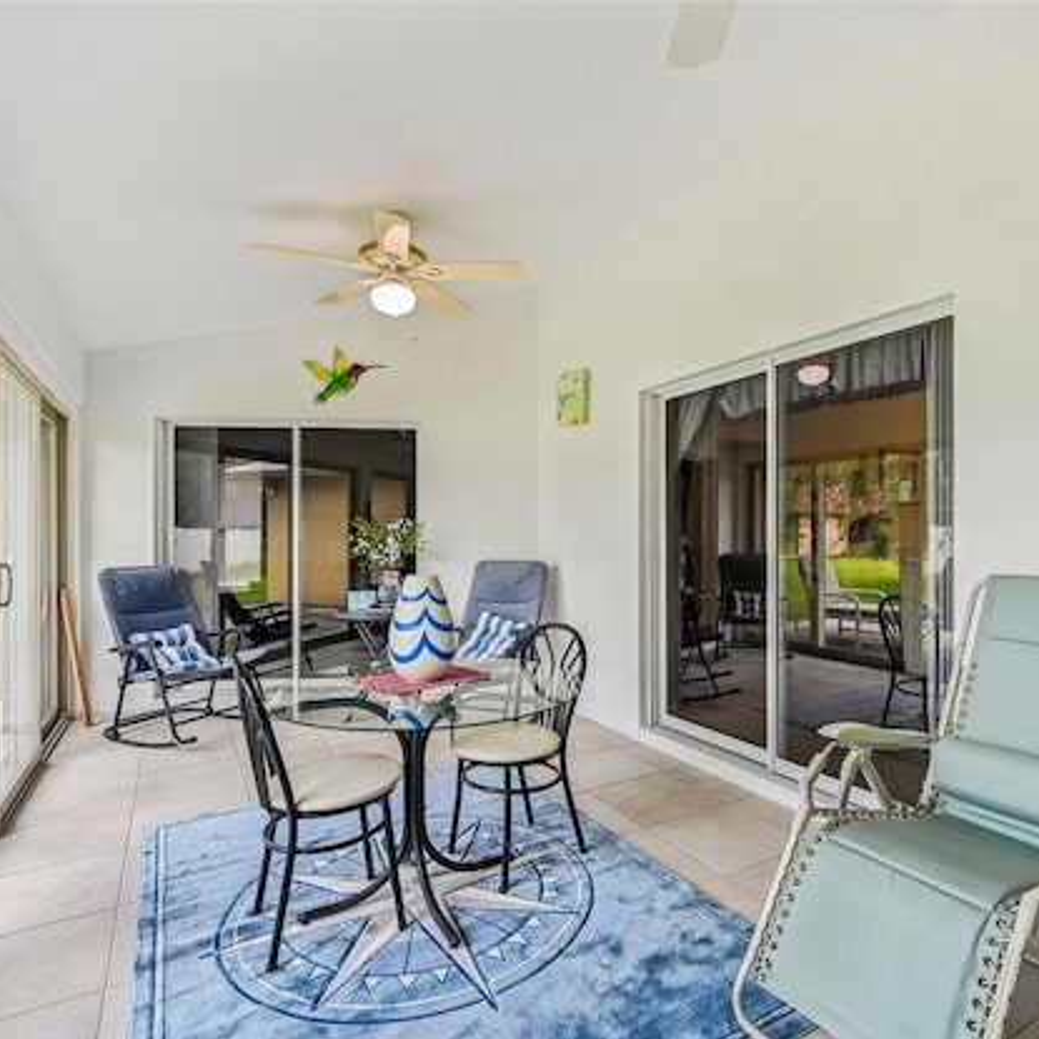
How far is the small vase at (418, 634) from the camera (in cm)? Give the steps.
Edge pixels: (420, 574), (420, 682)
Real span ≈ 40.8 cm
Span in pixels = 682 - 574 = 108 px
Focal length ≈ 710 px
Depth = focal length · real span / span in pixels = 710 · 40.8 / 108 = 268.2 cm
